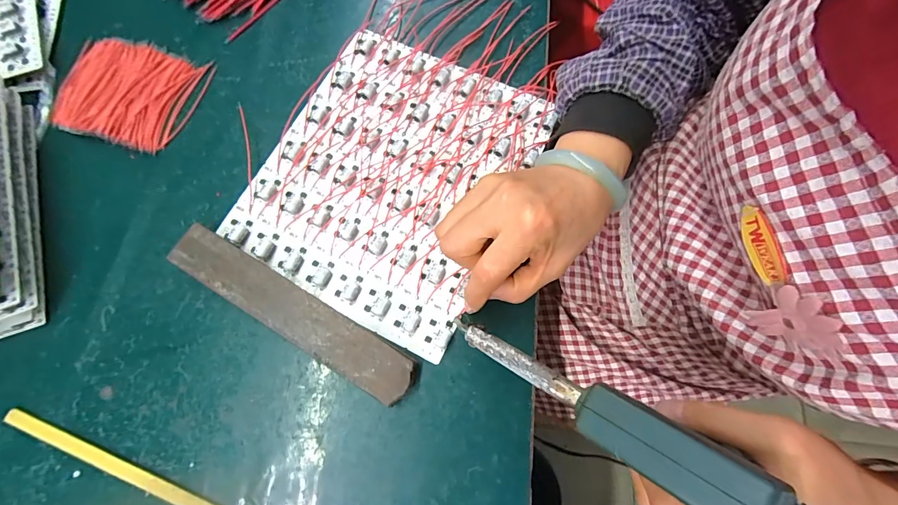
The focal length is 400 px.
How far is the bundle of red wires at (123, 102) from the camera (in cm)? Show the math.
Edge pixels: (66, 76), (193, 111)
Real span ≈ 11.6 cm
Span in pixels = √((193 − 66)² + (111 − 76)²) = 132 px
Distance = focal length × real span / span in pixels = 400 × 11.6 / 132 = 35.2 cm
